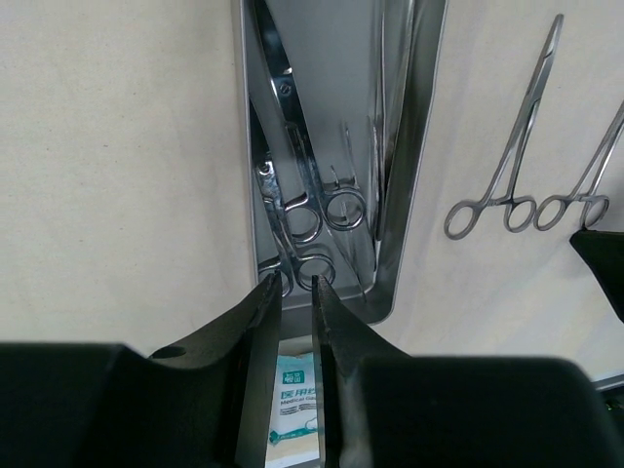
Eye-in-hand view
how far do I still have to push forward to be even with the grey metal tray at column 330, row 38 10.3 centimetres
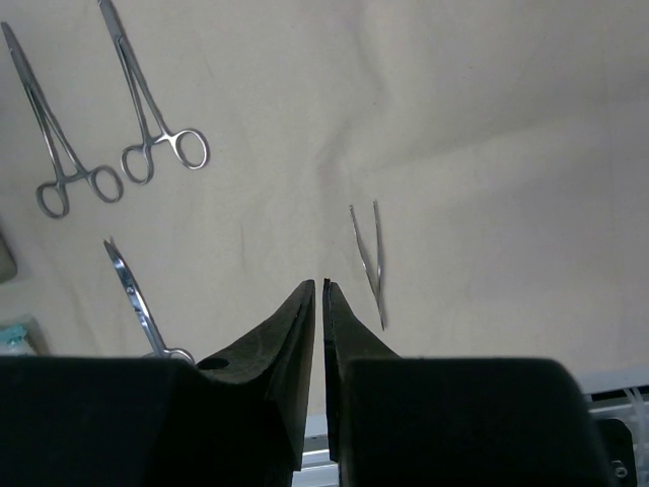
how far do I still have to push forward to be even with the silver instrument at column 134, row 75 18.6 centimetres
